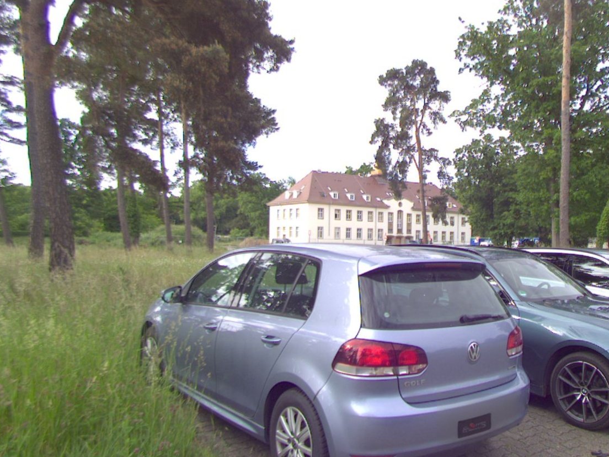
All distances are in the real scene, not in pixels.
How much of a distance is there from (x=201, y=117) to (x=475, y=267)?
6.15 meters

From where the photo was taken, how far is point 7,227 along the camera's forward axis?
40096mm

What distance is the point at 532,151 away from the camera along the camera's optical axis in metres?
48.3

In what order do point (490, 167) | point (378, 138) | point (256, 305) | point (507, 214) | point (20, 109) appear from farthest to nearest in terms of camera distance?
point (490, 167), point (507, 214), point (378, 138), point (20, 109), point (256, 305)

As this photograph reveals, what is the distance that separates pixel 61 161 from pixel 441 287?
10305 millimetres

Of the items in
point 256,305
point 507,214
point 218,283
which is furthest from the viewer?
point 507,214

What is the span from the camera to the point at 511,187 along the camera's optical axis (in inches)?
2959

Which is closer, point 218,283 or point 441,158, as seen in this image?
point 218,283

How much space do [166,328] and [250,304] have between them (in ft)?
4.77

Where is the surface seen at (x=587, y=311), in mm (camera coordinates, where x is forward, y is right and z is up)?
(4586, 2536, -717)

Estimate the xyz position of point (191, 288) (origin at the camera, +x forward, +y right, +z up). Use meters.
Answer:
(4.97, -0.96, -0.51)

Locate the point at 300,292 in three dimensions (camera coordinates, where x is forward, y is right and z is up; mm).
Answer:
(3692, -13, -415)

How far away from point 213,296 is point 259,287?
71 centimetres

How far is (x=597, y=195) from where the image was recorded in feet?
157

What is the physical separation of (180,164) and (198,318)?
3.92 meters

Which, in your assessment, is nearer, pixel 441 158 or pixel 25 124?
pixel 25 124

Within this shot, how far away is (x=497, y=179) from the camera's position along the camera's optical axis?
75964mm

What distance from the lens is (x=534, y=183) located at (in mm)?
49776

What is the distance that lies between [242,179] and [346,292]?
47.2 meters

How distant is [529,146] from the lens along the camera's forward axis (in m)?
47.2

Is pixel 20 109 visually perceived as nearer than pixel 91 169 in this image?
No

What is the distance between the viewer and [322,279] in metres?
3.48

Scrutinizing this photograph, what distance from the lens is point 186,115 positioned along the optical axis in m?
10.6
